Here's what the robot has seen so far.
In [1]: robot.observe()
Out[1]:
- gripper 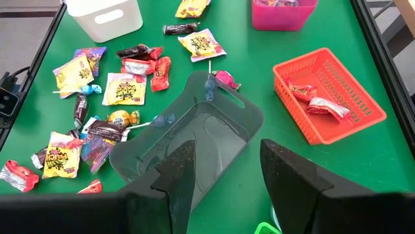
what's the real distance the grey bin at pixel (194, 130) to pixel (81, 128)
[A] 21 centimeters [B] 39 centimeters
[A] 21 centimeters
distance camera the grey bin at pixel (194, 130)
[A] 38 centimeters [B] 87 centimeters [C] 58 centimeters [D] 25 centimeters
[A] 38 centimeters
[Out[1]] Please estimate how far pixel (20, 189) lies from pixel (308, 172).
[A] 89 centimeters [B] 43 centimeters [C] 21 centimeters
[B] 43 centimeters
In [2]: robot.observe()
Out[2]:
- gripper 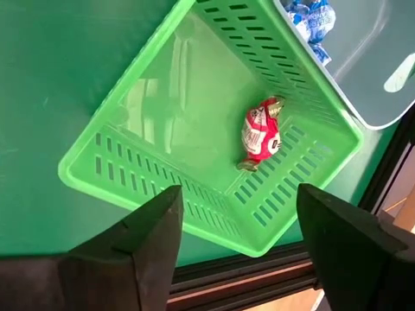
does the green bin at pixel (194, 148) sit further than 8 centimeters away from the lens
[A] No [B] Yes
[B] Yes
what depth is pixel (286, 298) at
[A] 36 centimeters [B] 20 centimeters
[A] 36 centimeters
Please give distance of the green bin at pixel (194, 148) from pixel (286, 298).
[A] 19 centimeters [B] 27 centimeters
[B] 27 centimeters
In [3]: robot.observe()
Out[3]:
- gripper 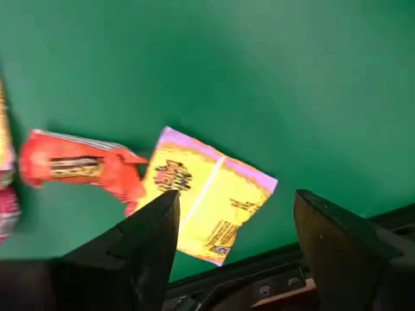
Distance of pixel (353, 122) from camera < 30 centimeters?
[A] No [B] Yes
[B] Yes
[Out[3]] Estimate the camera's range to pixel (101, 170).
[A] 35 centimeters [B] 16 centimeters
[B] 16 centimeters
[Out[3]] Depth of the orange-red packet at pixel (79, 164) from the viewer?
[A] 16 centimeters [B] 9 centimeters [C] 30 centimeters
[A] 16 centimeters
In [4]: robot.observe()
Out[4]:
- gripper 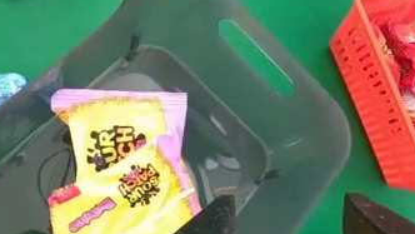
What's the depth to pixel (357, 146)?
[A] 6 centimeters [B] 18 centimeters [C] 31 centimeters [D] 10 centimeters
[C] 31 centimeters
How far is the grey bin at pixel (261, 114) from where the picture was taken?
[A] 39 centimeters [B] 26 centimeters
[B] 26 centimeters
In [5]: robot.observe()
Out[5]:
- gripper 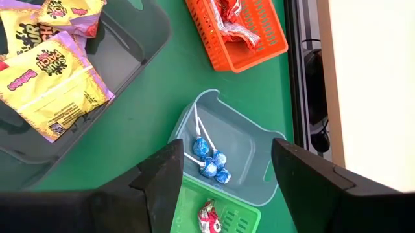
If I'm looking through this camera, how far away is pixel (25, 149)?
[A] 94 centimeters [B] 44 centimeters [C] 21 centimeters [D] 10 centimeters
[C] 21 centimeters
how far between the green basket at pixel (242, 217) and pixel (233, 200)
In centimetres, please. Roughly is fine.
5 centimeters
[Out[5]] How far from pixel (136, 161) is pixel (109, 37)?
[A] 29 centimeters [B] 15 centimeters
[B] 15 centimeters
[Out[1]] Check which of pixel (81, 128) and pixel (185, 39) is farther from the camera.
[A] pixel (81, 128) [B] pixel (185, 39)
[B] pixel (185, 39)
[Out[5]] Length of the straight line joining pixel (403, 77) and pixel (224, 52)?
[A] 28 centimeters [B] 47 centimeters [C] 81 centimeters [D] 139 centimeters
[B] 47 centimeters
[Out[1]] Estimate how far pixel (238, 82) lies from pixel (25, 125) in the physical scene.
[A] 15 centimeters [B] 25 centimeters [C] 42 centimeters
[C] 42 centimeters
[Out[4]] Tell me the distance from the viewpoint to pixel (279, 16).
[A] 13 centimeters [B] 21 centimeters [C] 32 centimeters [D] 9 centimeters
[C] 32 centimeters
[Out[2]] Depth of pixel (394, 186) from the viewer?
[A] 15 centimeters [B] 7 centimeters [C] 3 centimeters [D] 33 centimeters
[D] 33 centimeters
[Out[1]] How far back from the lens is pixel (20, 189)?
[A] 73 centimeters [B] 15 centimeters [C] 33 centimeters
[C] 33 centimeters
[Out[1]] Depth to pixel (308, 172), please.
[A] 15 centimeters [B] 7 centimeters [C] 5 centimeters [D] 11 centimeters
[B] 7 centimeters
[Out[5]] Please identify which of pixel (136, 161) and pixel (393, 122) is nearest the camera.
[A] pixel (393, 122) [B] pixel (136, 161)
[B] pixel (136, 161)
